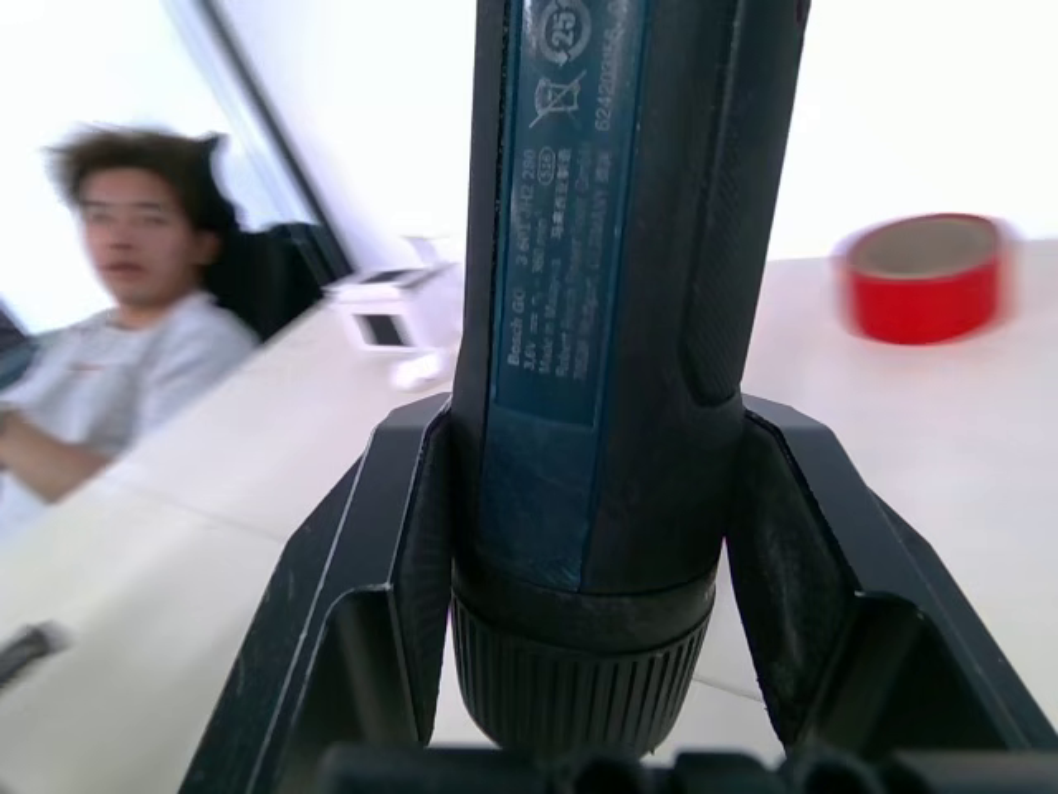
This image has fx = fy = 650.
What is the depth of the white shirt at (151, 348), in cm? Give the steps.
Actual span ~ 28.6 cm
Endpoints: (41, 428), (214, 303)
Apparent span = sqrt((214 - 41)**2 + (428 - 303)**2) = 213 px
Distance from the camera = focal length * actual span / apparent span = 650 * 28.6 / 213 = 87.3 cm
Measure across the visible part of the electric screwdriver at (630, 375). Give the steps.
Actual span ~ 3.2 cm
Endpoints: (458, 364), (737, 383)
Apparent span = sqrt((737 - 458)**2 + (383 - 364)**2) = 280 px
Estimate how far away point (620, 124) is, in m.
0.061
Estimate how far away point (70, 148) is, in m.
0.922
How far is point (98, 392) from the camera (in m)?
0.920
